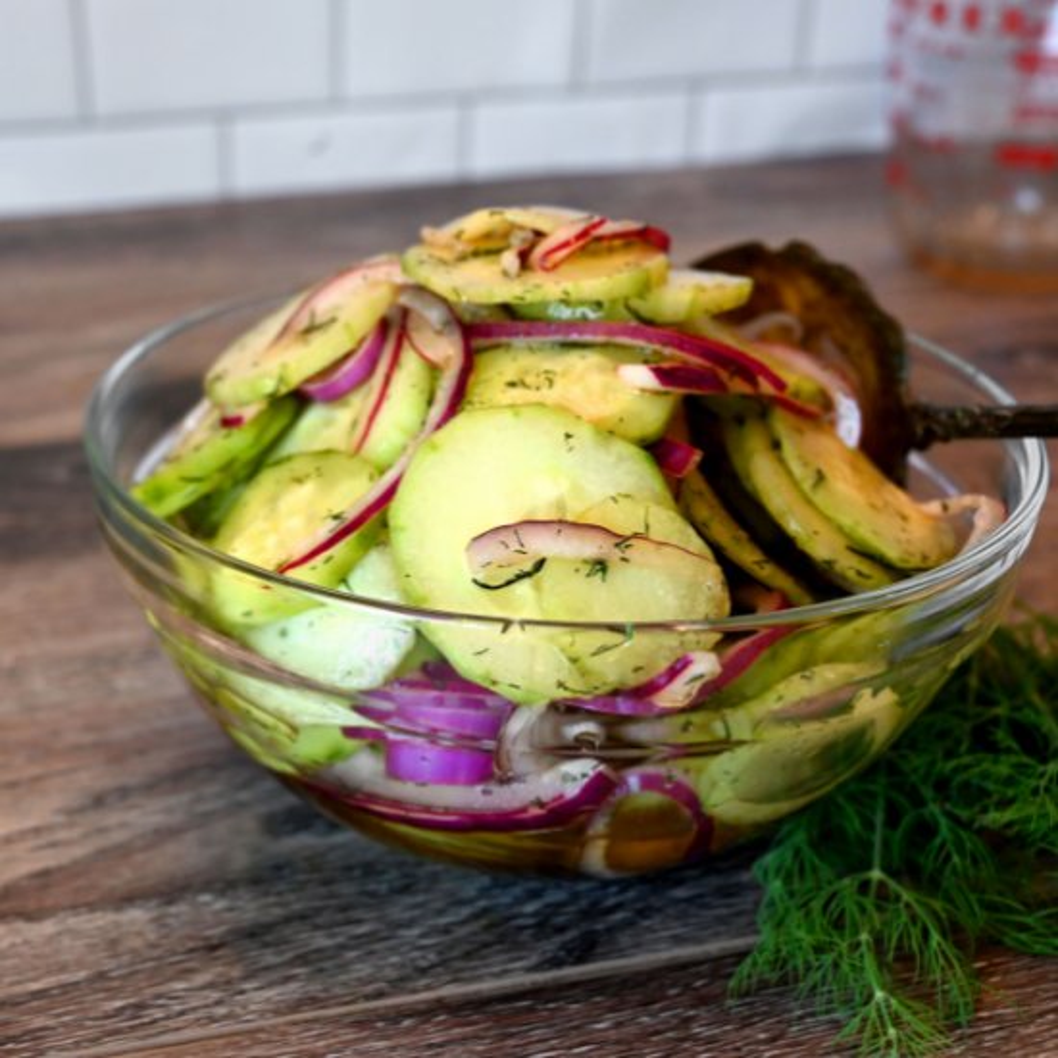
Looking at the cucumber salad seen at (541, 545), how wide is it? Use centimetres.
about 14.5 centimeters
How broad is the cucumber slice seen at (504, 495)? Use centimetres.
about 4.8 centimeters
